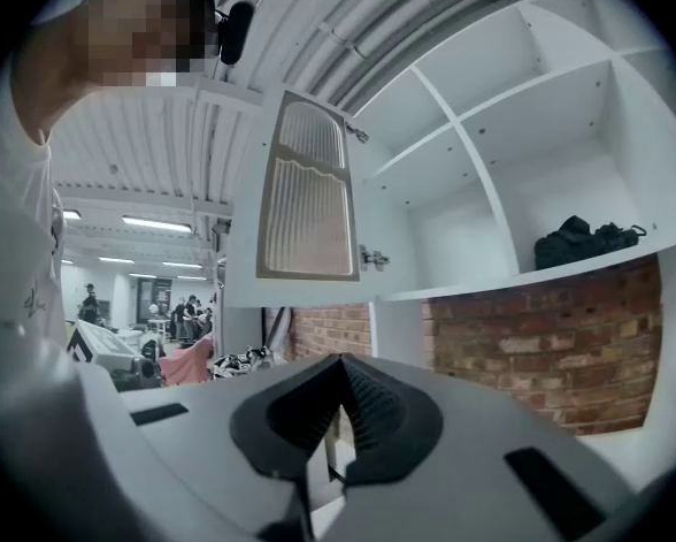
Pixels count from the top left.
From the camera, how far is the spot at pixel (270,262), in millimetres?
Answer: approximately 279 millimetres
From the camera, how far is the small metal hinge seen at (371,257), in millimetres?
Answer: approximately 413 millimetres
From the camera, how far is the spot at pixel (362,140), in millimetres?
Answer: approximately 514 millimetres
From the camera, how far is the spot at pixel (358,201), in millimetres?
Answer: approximately 426 millimetres
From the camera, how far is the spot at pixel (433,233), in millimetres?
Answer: approximately 512 millimetres
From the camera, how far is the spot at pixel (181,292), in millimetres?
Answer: approximately 3177 millimetres
